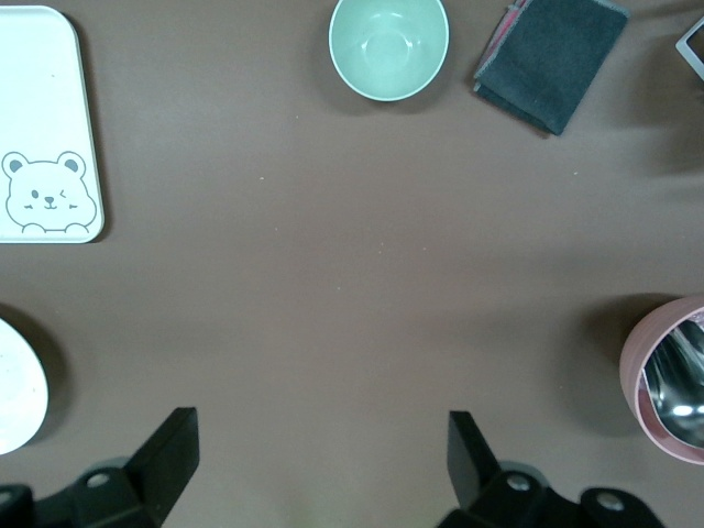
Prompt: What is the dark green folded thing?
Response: It is a folded cloth.

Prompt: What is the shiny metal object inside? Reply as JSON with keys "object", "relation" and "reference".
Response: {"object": "shiny metal object", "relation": "in", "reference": "pink cup"}

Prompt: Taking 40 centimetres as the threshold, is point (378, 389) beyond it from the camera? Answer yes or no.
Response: Yes

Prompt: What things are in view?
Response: There is a white tray with a bear drawing, a mint green bowl, a folded dark green cloth, a round white item, a pink cup holding a shiny metal object, part of a light-rimmed item at the right edge, and two black gripper fingers.

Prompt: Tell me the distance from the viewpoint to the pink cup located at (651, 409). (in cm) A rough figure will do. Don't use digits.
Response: Forty-eight centimetres

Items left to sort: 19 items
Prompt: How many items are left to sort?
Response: 19 items

